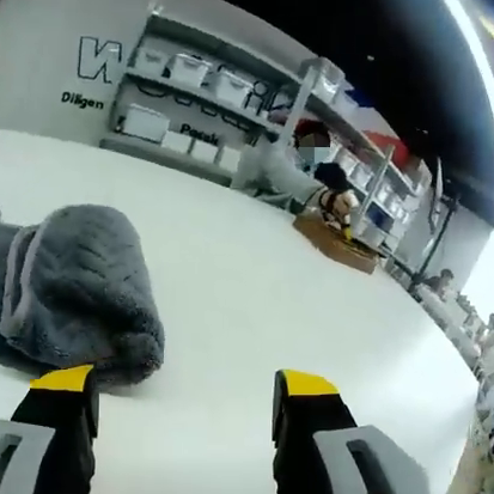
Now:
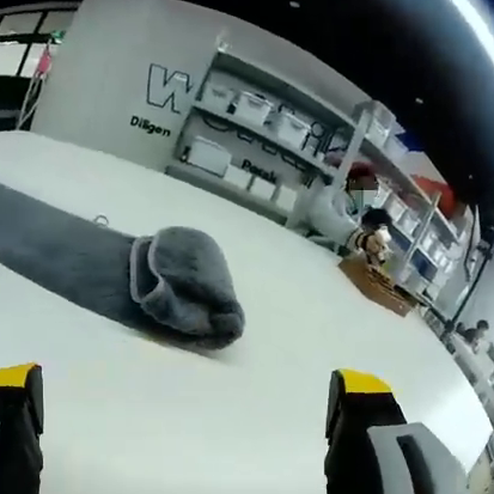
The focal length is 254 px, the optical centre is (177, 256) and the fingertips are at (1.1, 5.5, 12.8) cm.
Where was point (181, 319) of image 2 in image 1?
[60, 352]
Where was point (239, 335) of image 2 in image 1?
[157, 365]
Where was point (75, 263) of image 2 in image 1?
out of view
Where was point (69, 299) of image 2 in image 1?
out of view
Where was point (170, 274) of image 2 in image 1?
[51, 278]
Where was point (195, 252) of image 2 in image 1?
[89, 240]
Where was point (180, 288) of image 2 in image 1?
[63, 300]
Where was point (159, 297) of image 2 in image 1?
[23, 322]
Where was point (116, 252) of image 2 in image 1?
out of view
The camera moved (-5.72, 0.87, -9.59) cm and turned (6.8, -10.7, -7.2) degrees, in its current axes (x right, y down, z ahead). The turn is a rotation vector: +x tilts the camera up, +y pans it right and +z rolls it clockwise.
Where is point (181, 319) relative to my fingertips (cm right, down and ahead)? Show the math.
In image 1: (60, 352)
Lens distortion: too large to triangulate
Depth: about 24.0 cm
Right of the camera = (x - centre x) * depth / focal length = (181 - 177) * 24.0 / 254 = 0.4 cm
Down from the camera = (y - centre y) * depth / focal length = (319 - 256) * 24.0 / 254 = 6.0 cm
Offset = (right, down, depth) - fingertips = (0.4, 6.0, 24.0) - (1.1, 5.5, 12.8) = (-0.7, 0.5, 11.2) cm
Would closing now pinch that exact spot? no
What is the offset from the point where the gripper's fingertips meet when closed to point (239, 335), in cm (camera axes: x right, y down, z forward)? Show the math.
In image 1: (157, 365)
Lens distortion: small
Without the rotation = (157, 365) rotated by (-6.8, 10.7, 7.2) degrees = (188, 402)
Disparity in y = 402 - 335 = 67 px
Pixels from centre = 402 - 256 = 146 px
Depth = (focal length * move down - pixels from centre * move ahead) / disparity = (254 * 0.87 - 146 * (-9.59)) / 67 = (220.98 - (-1400.14)) / 67 = 1621.12 / 67 = 24.2 cm
Right of the camera: about 6.3 cm
Down from the camera: about 7.9 cm
Offset = (right, down, depth) - fingertips = (6.3, 7.9, 24.2) - (1.1, 5.5, 12.8) = (5.2, 2.4, 11.4) cm
Would closing now pinch that exact spot? no
